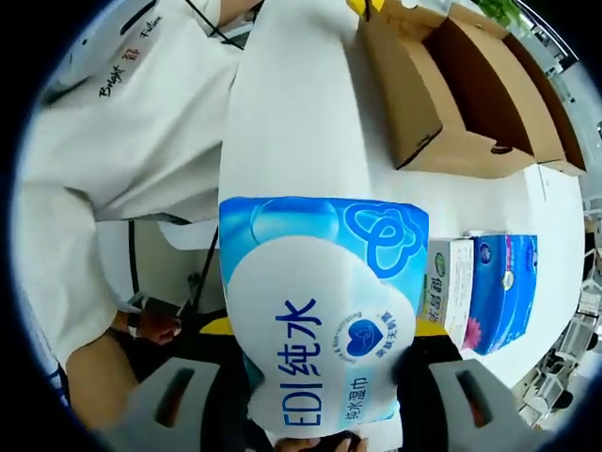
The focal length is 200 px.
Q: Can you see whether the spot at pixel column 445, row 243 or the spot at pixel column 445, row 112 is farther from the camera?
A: The spot at pixel column 445, row 112.
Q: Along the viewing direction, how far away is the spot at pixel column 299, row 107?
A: 19.8 cm.
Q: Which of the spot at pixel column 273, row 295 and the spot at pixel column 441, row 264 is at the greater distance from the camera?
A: The spot at pixel column 441, row 264.
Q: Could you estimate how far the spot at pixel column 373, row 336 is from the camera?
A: 6.3 cm.
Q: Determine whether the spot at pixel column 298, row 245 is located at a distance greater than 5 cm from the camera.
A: Yes.
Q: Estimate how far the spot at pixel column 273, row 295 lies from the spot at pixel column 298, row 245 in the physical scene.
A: 2.0 cm.
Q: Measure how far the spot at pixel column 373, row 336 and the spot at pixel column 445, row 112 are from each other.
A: 28.7 cm.
